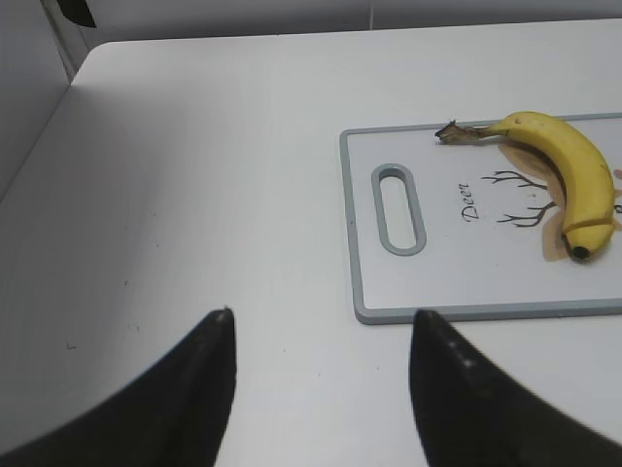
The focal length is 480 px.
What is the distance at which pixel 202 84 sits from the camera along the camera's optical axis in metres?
0.59

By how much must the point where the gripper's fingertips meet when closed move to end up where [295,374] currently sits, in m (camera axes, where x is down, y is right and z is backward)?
(0.081, -0.015, -0.229)

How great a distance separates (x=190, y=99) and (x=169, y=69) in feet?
0.25

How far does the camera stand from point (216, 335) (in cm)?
10.2

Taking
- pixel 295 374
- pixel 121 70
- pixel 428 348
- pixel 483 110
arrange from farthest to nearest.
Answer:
pixel 121 70, pixel 483 110, pixel 295 374, pixel 428 348

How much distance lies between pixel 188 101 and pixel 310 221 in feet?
0.79

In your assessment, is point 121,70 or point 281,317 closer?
point 281,317

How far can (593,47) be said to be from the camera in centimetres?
60.0

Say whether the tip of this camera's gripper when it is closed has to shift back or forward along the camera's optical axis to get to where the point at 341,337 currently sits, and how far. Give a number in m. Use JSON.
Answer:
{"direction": "forward", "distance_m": 0.246}

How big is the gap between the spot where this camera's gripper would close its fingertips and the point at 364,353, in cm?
24.9

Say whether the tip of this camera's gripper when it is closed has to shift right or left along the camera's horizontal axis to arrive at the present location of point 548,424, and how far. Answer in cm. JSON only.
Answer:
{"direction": "right", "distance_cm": 3.2}

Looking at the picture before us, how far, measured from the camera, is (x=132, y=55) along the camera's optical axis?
64.0cm

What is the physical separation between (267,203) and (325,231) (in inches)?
2.57

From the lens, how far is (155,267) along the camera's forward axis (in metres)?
0.42

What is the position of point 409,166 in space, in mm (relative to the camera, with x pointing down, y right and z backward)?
(-51, 95, -476)

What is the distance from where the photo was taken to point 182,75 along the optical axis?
605 mm

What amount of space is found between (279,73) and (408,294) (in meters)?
0.34

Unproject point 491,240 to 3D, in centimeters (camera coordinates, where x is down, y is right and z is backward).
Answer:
(1.9, 15.3, -41.3)

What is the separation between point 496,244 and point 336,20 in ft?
1.40

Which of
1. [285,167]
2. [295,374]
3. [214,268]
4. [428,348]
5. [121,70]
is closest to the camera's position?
[428,348]

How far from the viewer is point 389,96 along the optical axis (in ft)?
1.83

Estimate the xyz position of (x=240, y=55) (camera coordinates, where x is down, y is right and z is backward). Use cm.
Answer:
(-21.3, -9.6, -62.7)

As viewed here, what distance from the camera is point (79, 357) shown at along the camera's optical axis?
36.6 centimetres

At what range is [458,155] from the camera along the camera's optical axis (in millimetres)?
482

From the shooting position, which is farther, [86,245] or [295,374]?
[86,245]

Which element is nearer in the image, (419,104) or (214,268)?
(214,268)
